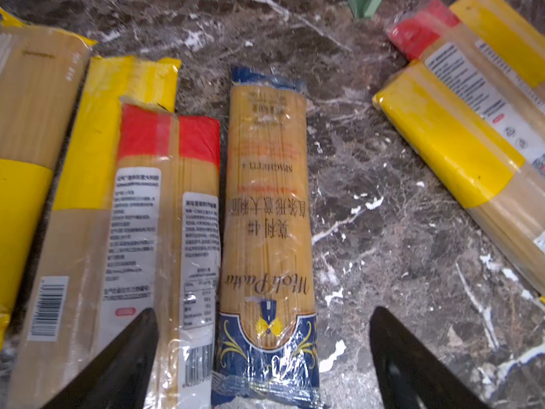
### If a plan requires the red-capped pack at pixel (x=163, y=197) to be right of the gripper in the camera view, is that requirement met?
no

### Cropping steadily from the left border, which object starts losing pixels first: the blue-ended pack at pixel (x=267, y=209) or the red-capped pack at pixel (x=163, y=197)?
the red-capped pack

